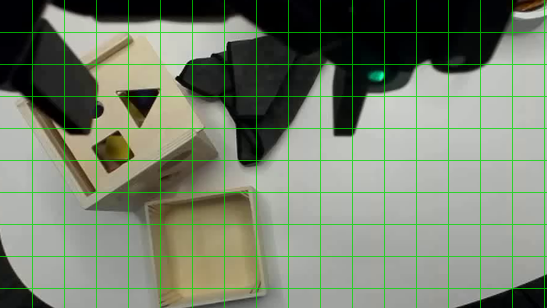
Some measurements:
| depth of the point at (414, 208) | 589 mm |
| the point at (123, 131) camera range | 495 mm |
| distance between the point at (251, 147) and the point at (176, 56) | 176 mm |
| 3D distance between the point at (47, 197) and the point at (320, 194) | 366 mm |
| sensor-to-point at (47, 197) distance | 611 mm |
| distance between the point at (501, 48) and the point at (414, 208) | 262 mm |
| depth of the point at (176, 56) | 637 mm |
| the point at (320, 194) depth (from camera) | 598 mm |
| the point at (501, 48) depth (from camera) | 618 mm |
